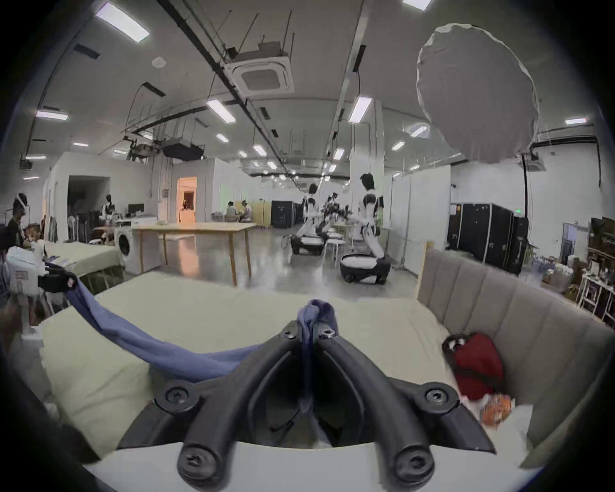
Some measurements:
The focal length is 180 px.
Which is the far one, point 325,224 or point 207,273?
Point 325,224.
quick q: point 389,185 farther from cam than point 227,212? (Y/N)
N.
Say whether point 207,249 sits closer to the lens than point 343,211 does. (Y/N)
N.
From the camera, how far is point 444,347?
0.50 m.
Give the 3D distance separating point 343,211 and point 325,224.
2.74 m.
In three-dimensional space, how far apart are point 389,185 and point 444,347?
3.94 m.
